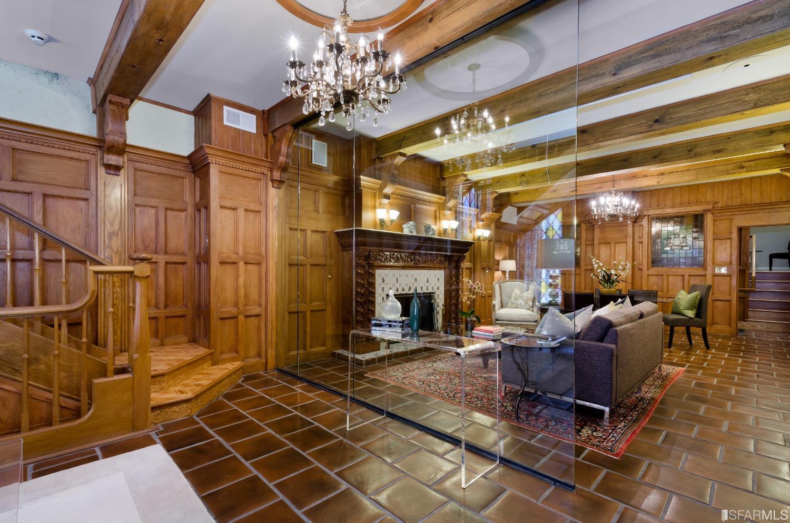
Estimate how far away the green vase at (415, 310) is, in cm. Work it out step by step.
Opposite edges: (416, 288), (414, 332)
Actual span: about 35.0 cm
Span in pixels = sqrt((416 - 414)^2 + (332 - 288)^2) = 44 px
Focal length: about 360 px
Depth = focal length * actual span / span in pixels = 360 * 35.0 / 44 = 286.4 cm
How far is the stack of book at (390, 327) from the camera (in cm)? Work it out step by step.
Opposite edges: (370, 327), (410, 327)
Actual span: about 30.4 cm
Span in pixels = 410 - 370 = 40 px
Depth = focal length * actual span / span in pixels = 360 * 30.4 / 40 = 273.6 cm
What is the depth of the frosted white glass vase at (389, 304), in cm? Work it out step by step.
Opposite edges: (390, 289), (390, 319)
Actual span: about 23.8 cm
Span in pixels = 319 - 289 = 30 px
Depth = focal length * actual span / span in pixels = 360 * 23.8 / 30 = 285.6 cm
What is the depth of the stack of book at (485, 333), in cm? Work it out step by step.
Opposite edges: (472, 332), (502, 332)
Actual span: about 21.2 cm
Span in pixels = 502 - 472 = 30 px
Depth = focal length * actual span / span in pixels = 360 * 21.2 / 30 = 254.4 cm
